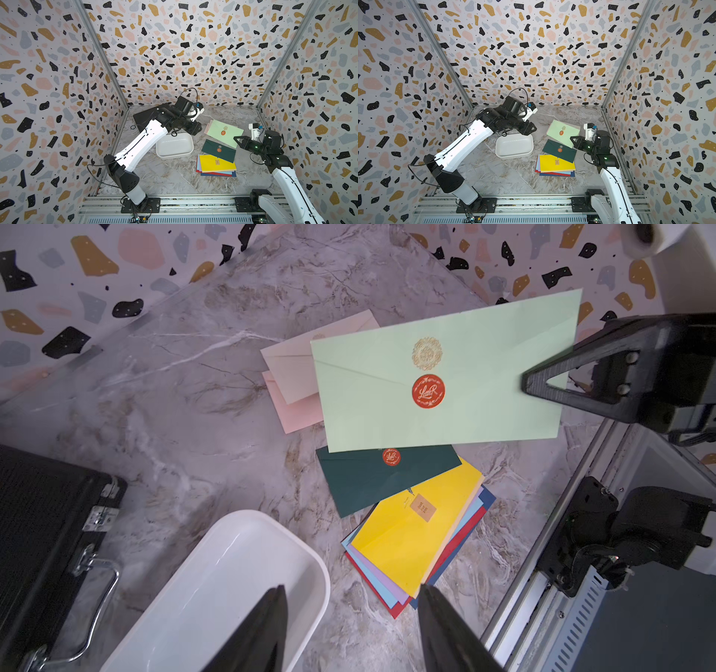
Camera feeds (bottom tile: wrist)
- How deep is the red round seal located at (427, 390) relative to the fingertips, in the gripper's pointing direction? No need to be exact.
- Approximately 17 cm.
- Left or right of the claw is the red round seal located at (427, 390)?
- Right.
